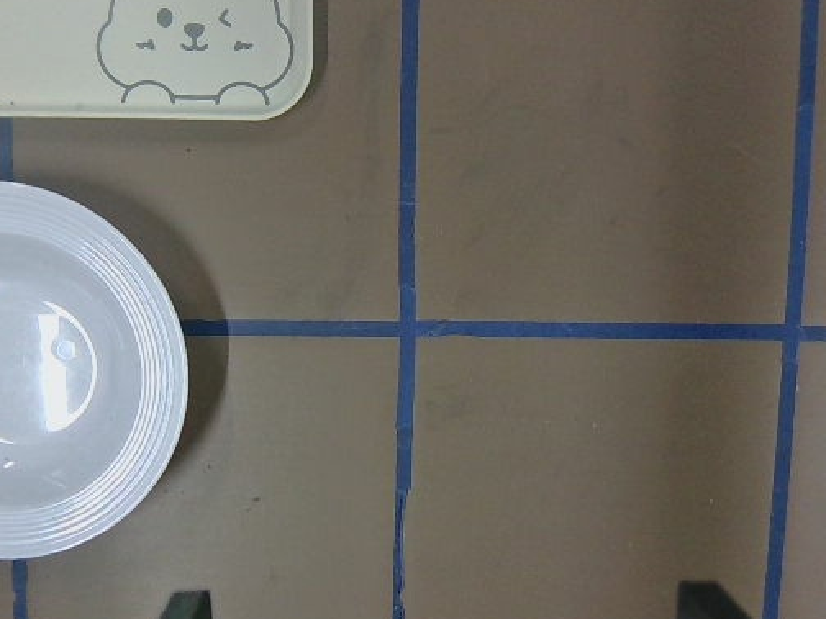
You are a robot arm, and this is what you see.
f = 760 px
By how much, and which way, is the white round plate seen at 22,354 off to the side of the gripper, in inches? From here, 9.2 inches to the left.
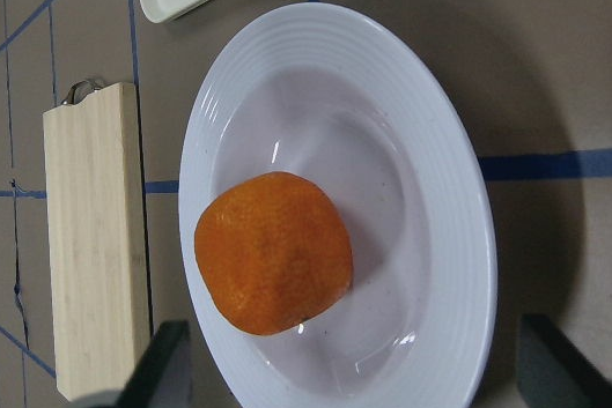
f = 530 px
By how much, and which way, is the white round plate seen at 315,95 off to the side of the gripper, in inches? From here, 0.4 inches to the left.
